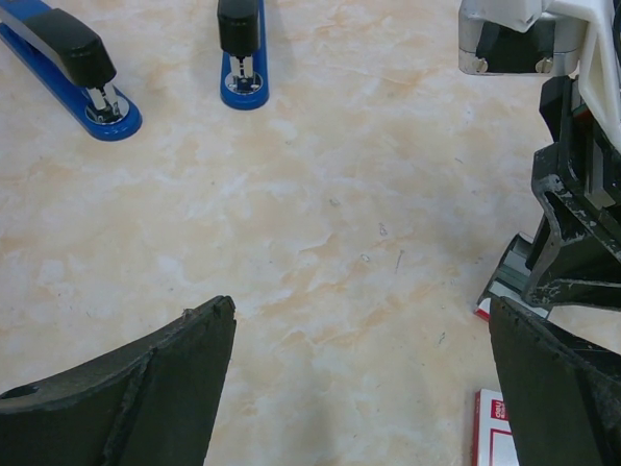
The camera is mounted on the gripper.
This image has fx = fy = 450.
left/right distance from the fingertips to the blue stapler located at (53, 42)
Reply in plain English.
Roughly 19 cm to the left for the blue stapler located at (53, 42).
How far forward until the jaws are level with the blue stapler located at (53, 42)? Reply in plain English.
Something like 19 cm.
